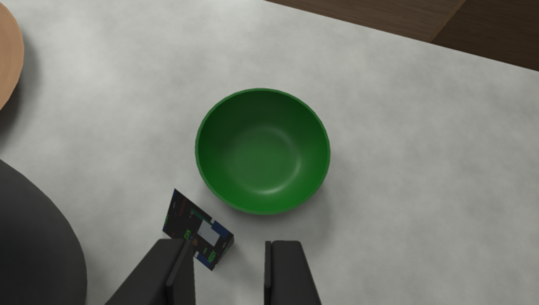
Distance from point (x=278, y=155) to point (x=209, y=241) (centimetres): 11.9 cm
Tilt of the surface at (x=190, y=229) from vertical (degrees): 28 degrees
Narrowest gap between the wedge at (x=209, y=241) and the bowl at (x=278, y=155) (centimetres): 1.9 cm
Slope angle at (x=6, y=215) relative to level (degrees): 89 degrees
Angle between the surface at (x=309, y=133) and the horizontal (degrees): 50 degrees
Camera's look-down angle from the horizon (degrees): 69 degrees
